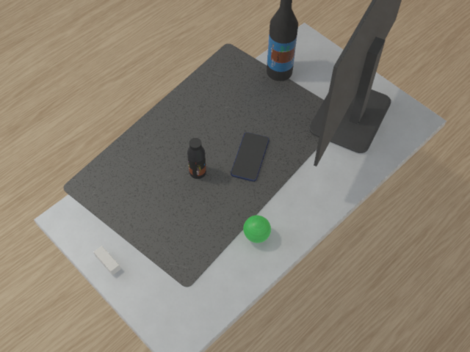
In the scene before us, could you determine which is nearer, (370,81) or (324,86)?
(370,81)

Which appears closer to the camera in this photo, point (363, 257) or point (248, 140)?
point (248, 140)

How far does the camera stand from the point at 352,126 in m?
1.684

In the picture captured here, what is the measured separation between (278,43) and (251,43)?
3.850 ft

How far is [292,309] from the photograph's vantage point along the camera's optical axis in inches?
84.01

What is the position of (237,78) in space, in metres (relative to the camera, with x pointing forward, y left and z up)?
(1.787, -0.007, 0.280)

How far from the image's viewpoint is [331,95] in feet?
4.126

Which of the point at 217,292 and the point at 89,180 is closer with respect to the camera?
the point at 217,292

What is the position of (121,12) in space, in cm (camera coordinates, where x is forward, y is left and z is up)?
(291.1, 53.1, 76.9)

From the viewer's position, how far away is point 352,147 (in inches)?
64.87

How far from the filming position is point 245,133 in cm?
167.3

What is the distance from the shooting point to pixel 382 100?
173.5cm

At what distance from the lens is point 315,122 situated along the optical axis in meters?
1.690

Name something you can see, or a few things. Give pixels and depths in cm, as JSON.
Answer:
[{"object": "ball", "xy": [257, 229], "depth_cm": 145.8}, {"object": "phone", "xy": [250, 157], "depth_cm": 163.0}]

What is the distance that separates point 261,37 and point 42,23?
3.328ft

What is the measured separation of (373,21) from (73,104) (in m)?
1.583

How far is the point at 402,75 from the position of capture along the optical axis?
2.707 m

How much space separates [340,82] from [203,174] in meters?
0.470
